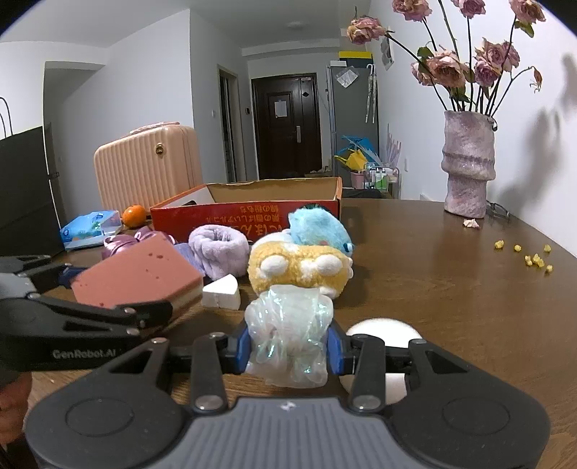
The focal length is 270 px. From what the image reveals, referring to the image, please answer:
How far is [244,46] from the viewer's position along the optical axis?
3.53 meters

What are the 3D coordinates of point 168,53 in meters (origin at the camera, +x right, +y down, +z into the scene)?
(-1.383, -2.373, 2.145)

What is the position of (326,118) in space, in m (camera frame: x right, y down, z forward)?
(0.661, -2.547, 4.295)

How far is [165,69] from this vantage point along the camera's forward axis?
7.355ft

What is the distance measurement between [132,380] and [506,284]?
1.273 feet

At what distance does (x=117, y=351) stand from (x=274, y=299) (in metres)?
0.09

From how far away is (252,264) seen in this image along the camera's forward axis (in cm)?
26.5

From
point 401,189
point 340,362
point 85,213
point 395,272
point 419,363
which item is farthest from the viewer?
point 85,213

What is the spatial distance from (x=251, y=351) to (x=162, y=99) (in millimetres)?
3299

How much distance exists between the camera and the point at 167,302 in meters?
0.18

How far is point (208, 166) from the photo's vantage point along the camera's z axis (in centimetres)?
303.3

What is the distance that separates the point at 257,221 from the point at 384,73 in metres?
2.52

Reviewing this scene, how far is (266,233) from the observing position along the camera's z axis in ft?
1.36

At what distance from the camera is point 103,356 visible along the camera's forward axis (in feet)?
0.35

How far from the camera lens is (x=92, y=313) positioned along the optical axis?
116 millimetres

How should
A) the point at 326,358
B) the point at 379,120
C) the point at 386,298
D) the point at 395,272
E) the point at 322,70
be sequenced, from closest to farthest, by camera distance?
the point at 326,358, the point at 386,298, the point at 395,272, the point at 379,120, the point at 322,70

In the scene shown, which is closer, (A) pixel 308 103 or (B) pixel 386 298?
(B) pixel 386 298

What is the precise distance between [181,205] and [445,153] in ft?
1.98

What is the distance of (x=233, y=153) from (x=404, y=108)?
9.330 ft

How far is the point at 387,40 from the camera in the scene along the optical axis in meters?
1.55

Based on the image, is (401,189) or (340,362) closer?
(340,362)

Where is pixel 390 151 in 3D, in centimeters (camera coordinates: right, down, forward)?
(92.9, -100.9, 222.0)
